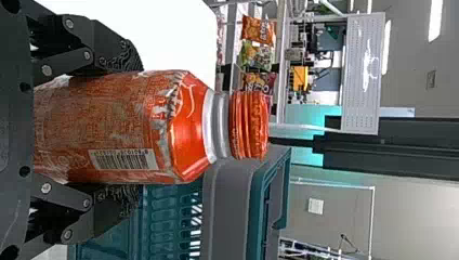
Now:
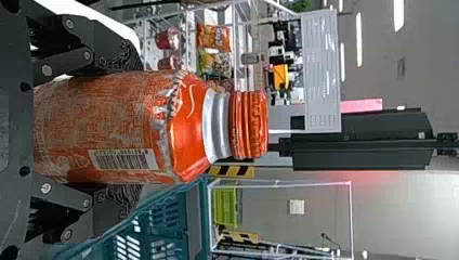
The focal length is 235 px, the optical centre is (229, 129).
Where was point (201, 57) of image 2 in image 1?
[245, 49]
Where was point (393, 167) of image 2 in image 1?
[427, 175]
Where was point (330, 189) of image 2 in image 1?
[352, 192]
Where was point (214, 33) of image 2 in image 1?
[260, 26]
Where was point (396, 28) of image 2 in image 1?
[430, 39]
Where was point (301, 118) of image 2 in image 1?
[337, 118]
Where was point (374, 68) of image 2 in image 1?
[400, 78]
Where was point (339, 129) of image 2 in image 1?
[375, 132]
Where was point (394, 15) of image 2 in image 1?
[429, 25]
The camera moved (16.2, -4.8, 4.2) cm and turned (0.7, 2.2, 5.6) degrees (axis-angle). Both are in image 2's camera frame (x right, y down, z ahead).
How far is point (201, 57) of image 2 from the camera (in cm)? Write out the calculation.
Match in image 1: (245, 49)
Lens distortion: small
Without the rotation = (245, 49) rotated by (-0.7, -2.2, -5.6) degrees = (228, 52)
Shift in x = 228 - 201 = 27 px
Pixels from centre = 228 - 229 = -1 px
Depth = (focal length * move right - pixels from centre * move ahead) / shift = (235 * 16.2 - (-1) * 4.2) / 27 = (3807 - (-4.2)) / 27 = 3811.2 / 27 = 141.2 cm
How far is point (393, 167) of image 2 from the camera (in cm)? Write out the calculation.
Match in image 1: (427, 175)
Lens distortion: small
Without the rotation = (427, 175) rotated by (-0.7, -2.2, -5.6) degrees = (416, 158)
Shift in x = 416 - 393 = 23 px
Pixels from centre = 416 - 229 = 187 px
Depth = (focal length * move right - pixels from centre * move ahead) / shift = (235 * 16.2 - 187 * 4.2) / 23 = (3807 - 785.4) / 23 = 3021.6 / 23 = 131.4 cm
